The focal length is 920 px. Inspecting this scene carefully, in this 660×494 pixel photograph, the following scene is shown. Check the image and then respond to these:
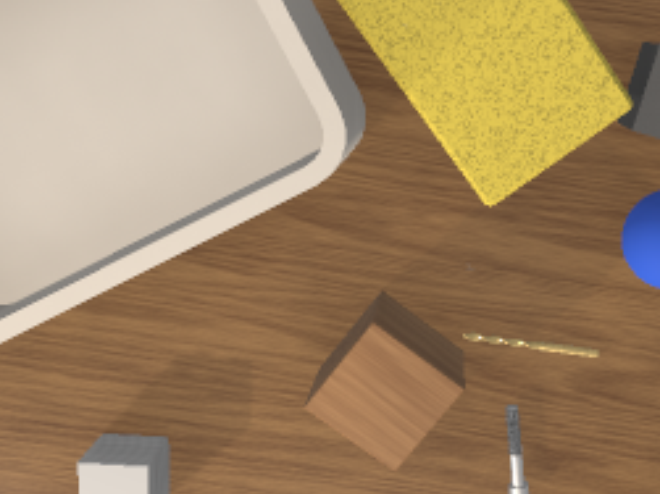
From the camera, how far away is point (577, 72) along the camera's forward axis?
0.338m

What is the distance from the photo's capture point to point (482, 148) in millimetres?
349

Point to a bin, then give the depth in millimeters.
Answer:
(30, 98), 404 millimeters

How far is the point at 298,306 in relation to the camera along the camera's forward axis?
0.413 metres

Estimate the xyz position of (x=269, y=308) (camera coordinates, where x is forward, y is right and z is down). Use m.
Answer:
(0.415, -0.026, 0.028)

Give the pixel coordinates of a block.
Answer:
[387,382]

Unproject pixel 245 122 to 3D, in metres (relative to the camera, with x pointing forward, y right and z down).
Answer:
(0.394, -0.034, -0.052)

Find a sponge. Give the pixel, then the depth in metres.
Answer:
[479, 35], 0.340 metres

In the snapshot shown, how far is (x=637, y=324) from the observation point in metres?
0.394

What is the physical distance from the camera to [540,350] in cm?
40.3

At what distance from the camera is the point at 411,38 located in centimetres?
34.4

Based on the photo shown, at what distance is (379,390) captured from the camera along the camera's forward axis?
0.367 m

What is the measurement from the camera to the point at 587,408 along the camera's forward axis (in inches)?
15.97

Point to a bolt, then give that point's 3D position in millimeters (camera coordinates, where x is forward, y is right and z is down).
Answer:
(516, 455), at (407, 85, 95)
